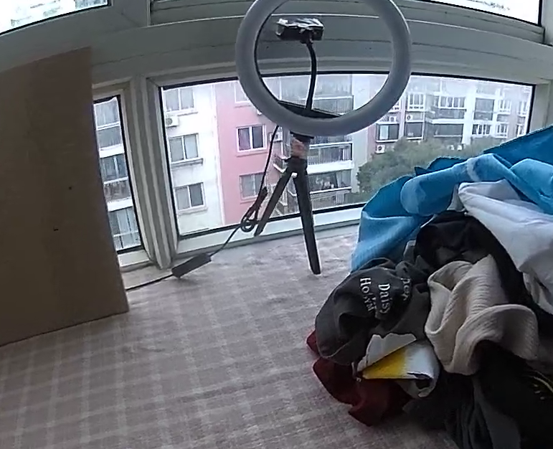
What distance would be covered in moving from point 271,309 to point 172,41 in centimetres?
43.2

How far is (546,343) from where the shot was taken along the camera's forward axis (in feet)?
1.123

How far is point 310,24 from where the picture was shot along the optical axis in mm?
646

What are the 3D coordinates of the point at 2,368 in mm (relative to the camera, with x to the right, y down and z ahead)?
(-415, 182, 541)

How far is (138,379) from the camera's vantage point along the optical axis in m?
0.507

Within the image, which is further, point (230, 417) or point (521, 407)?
point (230, 417)

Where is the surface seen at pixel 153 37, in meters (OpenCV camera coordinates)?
(-0.189, -0.290, 0.614)

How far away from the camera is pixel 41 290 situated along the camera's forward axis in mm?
605

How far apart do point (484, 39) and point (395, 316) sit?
63.5cm

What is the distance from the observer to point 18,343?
59.6 cm

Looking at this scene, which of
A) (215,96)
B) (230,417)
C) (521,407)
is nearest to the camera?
(521,407)

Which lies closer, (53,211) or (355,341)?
(355,341)

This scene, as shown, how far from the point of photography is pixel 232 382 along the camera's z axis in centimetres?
49.2

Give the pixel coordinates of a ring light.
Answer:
(325, 62)

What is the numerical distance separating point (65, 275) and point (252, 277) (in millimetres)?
298

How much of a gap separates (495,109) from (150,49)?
725 mm

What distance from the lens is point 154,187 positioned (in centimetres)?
72.3

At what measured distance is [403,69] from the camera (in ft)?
1.878
